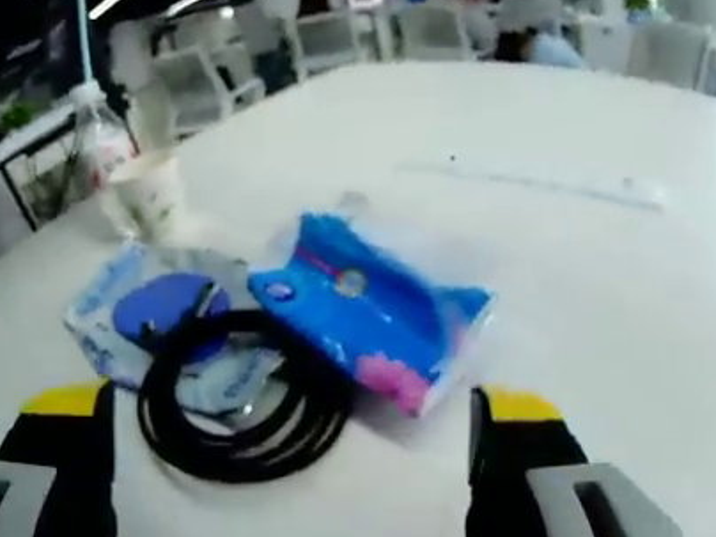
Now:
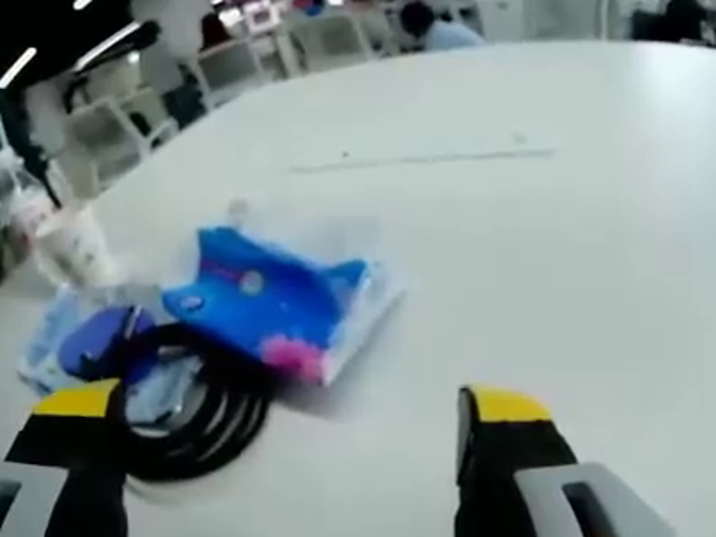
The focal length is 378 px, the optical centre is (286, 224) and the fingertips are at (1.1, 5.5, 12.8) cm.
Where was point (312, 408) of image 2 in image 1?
[391, 433]
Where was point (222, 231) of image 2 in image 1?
[329, 222]
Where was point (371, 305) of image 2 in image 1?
[480, 340]
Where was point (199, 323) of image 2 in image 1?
[286, 316]
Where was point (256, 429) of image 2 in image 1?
[328, 444]
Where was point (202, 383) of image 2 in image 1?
[281, 382]
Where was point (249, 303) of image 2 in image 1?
[345, 306]
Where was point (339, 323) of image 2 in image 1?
[445, 354]
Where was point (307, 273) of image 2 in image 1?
[417, 289]
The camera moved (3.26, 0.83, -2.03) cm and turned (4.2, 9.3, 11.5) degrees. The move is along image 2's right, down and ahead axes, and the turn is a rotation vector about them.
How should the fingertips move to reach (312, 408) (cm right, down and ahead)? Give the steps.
In image 1: (391, 433)
Lens distortion: too large to triangulate
Depth ≈ 17.9 cm
Right of the camera ≈ 1.4 cm
Down from the camera ≈ 9.5 cm
From the fingertips = (right, down, depth) - fingertips = (1.4, 9.5, 17.9) - (1.1, 5.5, 12.8) = (0.3, 4.0, 5.1) cm
Between the fingers? no
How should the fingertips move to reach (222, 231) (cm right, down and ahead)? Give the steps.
In image 1: (329, 222)
Lens distortion: small
Without the rotation = (329, 222) rotated by (-4.2, -9.3, -11.5) degrees = (269, 247)
Shift in x = 269 - 222 = 47 px
Pixels from centre = 269 - 286 = -17 px
Depth = (focal length * move right - pixels from centre * move ahead) / shift = (378 * 3.26 - (-17) * (-2.03)) / 47 = (1232.28 - 34.51) / 47 = 1197.77 / 47 = 25.5 cm
Right of the camera = (x - centre x) * depth / focal length = (222 - 286) * 25.5 / 378 = -4.3 cm
Down from the camera = (y - centre y) * depth / focal length = (231 - 224) * 25.5 / 378 = 0.5 cm
From the fingertips = (right, down, depth) - fingertips = (-4.3, 0.5, 25.5) - (1.1, 5.5, 12.8) = (-5.4, -5.0, 12.7) cm
Between the fingers? no
